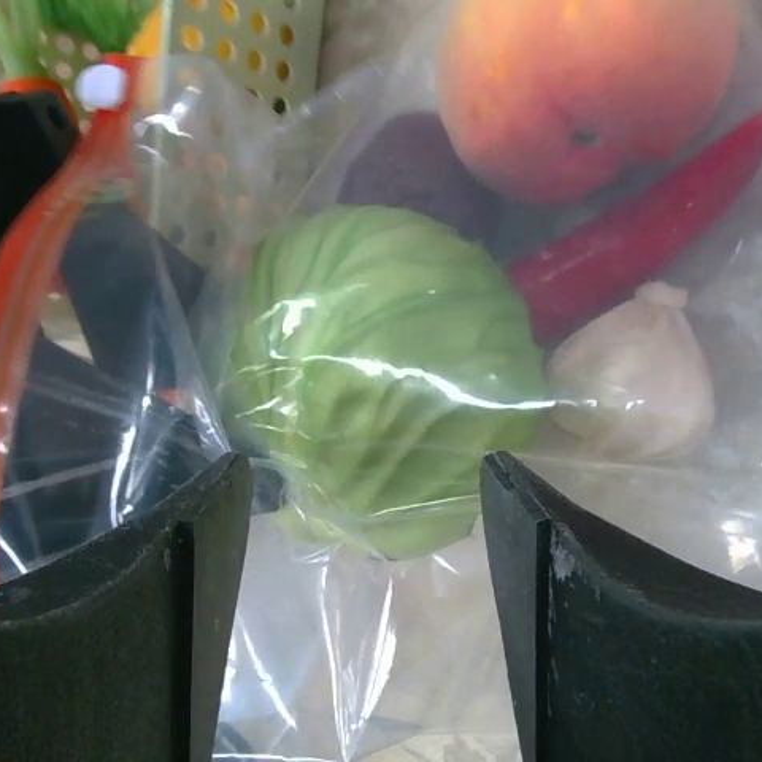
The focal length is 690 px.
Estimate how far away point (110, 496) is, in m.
0.161
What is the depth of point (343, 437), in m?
0.164
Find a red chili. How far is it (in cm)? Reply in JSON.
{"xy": [584, 270], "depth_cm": 19.8}
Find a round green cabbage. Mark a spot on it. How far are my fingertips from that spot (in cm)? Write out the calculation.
Where the fingertips would meet: at (364, 463), depth ≈ 15.0 cm
Round green cabbage: at (384, 369), depth ≈ 16.1 cm
Forward = object depth - fingertip depth = 16.1 - 15.0 = 1.1 cm
Right of the fingertips ≈ 0.5 cm
Down from the fingertips ≈ -2.1 cm
Total distance = sqrt(forward^2 + right^2 + down^2) = sqrt(1.1^2 + 0.5^2 + (-2.1)^2) = 2.4 cm
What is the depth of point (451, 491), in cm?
17.1
